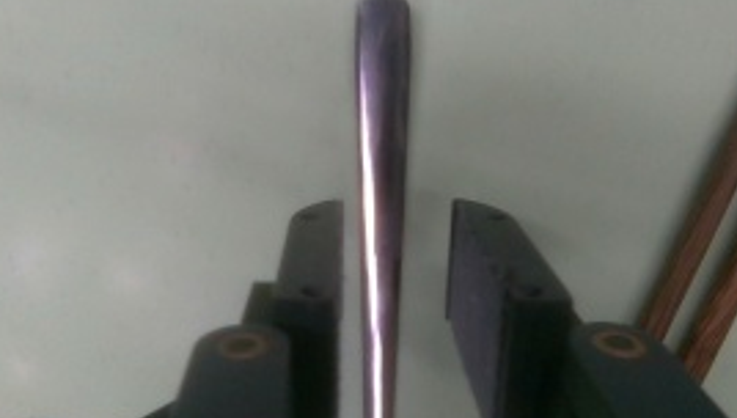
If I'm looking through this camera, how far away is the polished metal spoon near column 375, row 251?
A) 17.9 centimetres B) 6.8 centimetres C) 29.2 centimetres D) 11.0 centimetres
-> D)
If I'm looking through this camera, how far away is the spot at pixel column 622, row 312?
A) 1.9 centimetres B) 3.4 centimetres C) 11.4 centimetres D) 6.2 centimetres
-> C)
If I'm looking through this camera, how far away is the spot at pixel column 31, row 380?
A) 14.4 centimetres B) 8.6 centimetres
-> A)
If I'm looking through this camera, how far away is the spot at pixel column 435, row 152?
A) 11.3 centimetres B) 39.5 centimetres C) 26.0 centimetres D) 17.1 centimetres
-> A)
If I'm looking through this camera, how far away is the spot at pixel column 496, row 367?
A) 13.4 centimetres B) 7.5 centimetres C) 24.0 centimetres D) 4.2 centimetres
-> B)
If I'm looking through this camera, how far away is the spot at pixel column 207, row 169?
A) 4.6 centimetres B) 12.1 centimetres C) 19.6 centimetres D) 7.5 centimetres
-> B)
